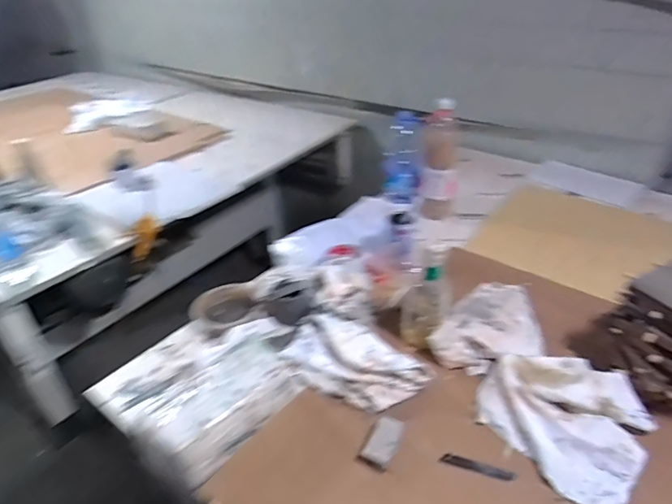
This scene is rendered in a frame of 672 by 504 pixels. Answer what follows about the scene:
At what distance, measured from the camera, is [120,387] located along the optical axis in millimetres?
808

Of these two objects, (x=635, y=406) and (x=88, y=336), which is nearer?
(x=635, y=406)

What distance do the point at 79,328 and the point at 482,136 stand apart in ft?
5.289

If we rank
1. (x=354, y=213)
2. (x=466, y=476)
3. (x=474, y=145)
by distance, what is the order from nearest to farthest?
1. (x=466, y=476)
2. (x=354, y=213)
3. (x=474, y=145)

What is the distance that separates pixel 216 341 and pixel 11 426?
1.571 m

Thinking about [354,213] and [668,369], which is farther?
[354,213]

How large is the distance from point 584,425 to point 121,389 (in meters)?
0.745

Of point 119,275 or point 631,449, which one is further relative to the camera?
point 119,275

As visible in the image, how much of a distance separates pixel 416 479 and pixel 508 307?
0.372m

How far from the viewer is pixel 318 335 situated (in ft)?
2.661

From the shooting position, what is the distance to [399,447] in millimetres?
667

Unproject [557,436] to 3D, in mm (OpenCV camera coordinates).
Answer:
(316, 262, 663)

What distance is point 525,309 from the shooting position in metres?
0.892

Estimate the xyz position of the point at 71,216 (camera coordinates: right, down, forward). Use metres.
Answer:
(-0.677, -0.091, 1.194)

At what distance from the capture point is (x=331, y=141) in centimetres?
214.9

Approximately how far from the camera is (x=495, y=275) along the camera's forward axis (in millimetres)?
1013

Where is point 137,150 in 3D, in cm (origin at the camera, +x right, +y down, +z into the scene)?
(-75.3, -38.5, 177.0)

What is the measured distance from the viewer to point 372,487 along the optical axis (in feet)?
2.222

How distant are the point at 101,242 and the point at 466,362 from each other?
3.111ft

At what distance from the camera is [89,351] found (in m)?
1.775

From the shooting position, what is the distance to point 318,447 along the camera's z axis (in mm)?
704

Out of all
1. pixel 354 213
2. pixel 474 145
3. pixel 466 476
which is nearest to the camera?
pixel 466 476

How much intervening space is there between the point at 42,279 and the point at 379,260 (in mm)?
805
